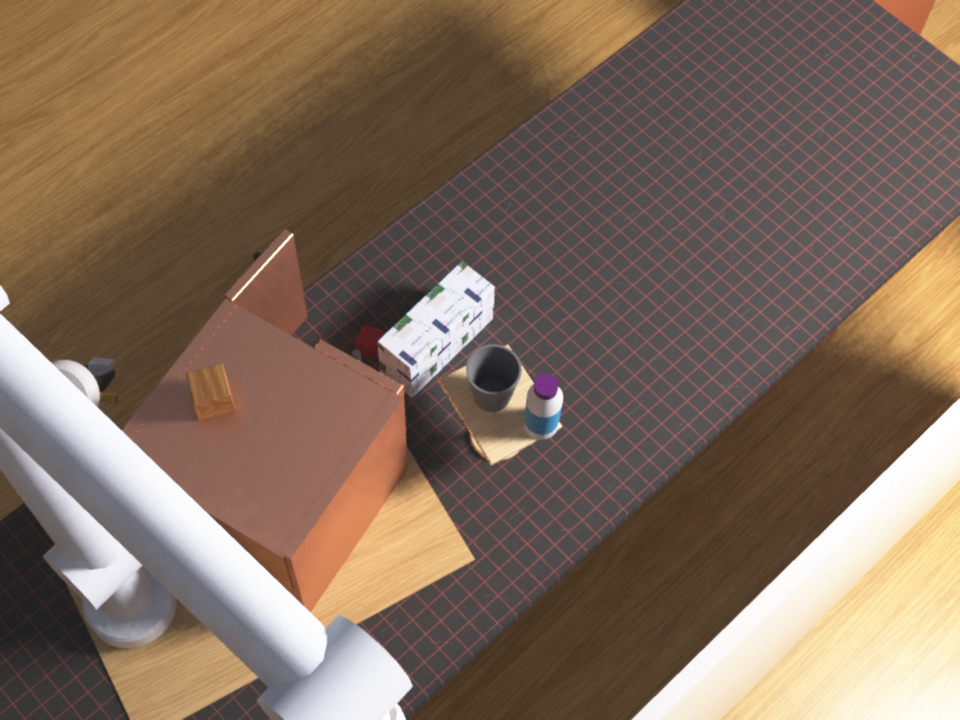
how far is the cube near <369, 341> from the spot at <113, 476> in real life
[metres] 0.87 meters
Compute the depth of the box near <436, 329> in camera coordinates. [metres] 1.97 meters
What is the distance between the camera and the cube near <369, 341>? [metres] 2.03 meters
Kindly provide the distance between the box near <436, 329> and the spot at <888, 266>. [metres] 0.69 meters
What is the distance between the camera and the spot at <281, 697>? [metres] 1.16 meters
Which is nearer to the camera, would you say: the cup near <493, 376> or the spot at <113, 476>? the spot at <113, 476>
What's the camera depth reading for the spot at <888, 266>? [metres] 2.14 meters
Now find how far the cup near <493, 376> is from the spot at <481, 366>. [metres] 0.03 meters
